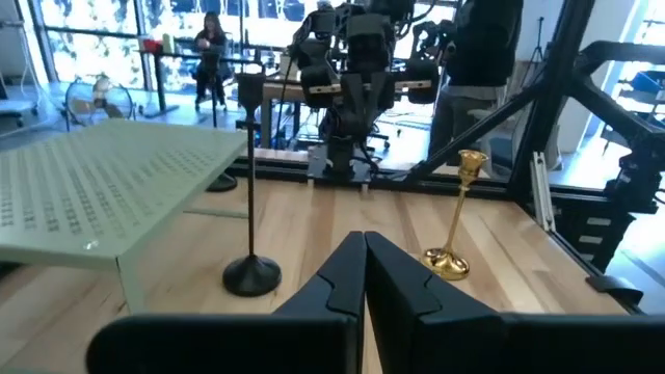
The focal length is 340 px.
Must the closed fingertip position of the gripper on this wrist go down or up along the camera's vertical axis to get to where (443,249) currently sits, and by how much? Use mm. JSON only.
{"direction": "down", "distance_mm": 66}

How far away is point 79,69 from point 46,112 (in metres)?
0.611

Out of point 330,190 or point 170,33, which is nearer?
point 330,190

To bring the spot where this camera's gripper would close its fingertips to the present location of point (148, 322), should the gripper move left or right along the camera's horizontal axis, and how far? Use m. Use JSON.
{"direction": "left", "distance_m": 0.030}

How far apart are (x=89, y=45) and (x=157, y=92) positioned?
872 millimetres

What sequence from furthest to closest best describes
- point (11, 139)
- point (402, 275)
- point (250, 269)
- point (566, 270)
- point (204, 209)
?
point (11, 139), point (204, 209), point (566, 270), point (250, 269), point (402, 275)

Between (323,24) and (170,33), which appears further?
(170,33)

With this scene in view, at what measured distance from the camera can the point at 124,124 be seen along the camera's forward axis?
1.617ft

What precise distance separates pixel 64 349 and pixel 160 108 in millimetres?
3886

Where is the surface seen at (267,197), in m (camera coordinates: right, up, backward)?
(-0.127, -0.014, -0.636)

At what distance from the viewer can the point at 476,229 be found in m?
0.588

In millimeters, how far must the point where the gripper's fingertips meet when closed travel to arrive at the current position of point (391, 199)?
577

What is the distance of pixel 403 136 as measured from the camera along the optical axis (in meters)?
3.542

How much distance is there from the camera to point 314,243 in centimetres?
50.5

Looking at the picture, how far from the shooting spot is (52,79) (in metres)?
3.744

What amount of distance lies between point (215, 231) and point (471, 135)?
1.650ft

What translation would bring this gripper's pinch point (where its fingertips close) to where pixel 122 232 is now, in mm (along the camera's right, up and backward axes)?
(-162, -11, -129)

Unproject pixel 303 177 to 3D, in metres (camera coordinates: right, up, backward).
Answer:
(-0.065, 0.028, -0.712)

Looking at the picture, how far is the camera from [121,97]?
3.486 metres

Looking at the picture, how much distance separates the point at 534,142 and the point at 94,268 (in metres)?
0.725

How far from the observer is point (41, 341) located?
1.026ft

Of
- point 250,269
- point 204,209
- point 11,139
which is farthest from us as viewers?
point 11,139

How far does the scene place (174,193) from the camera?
0.986ft

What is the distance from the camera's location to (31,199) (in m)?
0.269

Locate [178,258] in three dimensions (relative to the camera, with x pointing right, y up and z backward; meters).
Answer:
(-0.209, -0.091, -0.447)

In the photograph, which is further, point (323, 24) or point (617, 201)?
point (617, 201)

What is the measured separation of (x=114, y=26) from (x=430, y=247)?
448.5 centimetres
